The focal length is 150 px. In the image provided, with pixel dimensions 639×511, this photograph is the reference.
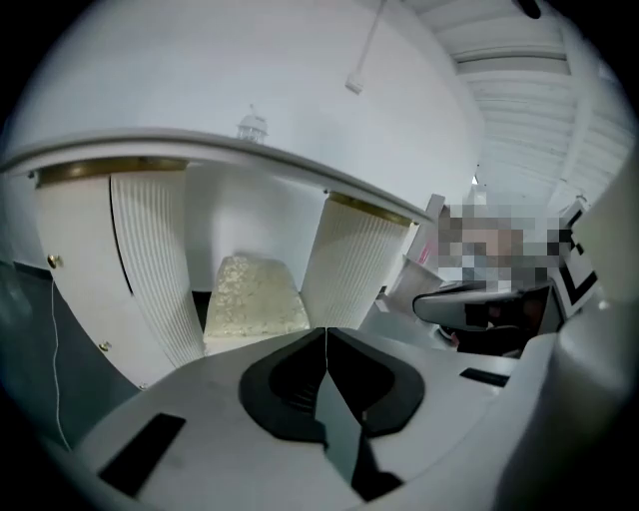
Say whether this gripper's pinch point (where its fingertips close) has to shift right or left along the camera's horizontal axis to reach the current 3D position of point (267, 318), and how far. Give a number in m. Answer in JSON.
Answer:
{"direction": "left", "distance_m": 0.136}

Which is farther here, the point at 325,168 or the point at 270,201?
the point at 270,201

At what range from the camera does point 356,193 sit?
0.755ft

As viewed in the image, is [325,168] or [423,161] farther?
[423,161]

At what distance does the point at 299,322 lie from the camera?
354 mm

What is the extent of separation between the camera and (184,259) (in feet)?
1.132

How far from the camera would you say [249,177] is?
56.8 cm

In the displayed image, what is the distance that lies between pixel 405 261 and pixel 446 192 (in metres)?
0.802

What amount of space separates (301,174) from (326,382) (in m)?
0.764

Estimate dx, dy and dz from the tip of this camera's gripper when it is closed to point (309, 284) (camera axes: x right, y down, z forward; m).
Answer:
(-0.049, 0.045, 0.380)

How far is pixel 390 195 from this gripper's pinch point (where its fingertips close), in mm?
232

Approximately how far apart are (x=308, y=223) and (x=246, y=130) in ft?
1.637

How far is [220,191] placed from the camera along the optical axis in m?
0.541

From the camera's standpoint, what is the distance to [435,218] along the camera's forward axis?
1.047 meters

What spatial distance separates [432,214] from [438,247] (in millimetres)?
568

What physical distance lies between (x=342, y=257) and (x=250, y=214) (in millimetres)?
493

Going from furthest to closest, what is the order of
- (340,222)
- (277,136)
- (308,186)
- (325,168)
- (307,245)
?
(307,245)
(308,186)
(277,136)
(340,222)
(325,168)

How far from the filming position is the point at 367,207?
1.095ft

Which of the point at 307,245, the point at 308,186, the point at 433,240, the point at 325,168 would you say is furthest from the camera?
the point at 433,240

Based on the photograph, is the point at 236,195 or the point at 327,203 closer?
the point at 327,203

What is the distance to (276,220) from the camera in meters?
0.701

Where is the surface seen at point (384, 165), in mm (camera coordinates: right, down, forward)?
(372, -530, 774)

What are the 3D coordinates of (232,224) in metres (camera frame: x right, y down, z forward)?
(-0.408, -0.142, 0.624)

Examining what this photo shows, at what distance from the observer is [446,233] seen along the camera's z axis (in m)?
1.339

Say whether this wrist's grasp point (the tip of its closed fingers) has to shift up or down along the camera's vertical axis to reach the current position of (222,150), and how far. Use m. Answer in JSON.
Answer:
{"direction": "up", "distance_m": 0.168}

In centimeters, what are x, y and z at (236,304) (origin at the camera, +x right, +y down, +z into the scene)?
(-21.0, 12.3, 33.2)

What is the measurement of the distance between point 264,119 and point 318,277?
528mm
